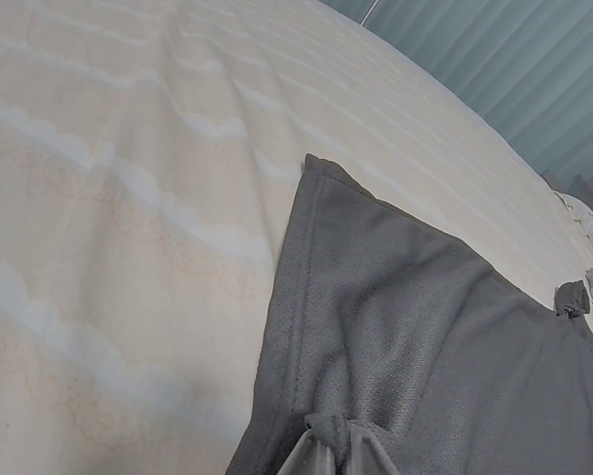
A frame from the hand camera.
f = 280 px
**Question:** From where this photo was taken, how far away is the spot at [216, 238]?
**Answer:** 0.142 meters

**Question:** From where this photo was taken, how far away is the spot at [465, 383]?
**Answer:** 0.139 meters

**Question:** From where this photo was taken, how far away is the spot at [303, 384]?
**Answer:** 0.108 meters

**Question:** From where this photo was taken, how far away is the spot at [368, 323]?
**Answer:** 0.138 meters

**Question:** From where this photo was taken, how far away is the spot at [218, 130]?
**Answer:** 0.191 meters

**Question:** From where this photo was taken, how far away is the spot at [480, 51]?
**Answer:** 1.103 meters

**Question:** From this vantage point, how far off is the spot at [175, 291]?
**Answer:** 0.117 meters

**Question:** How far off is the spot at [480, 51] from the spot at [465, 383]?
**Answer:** 1.605 meters

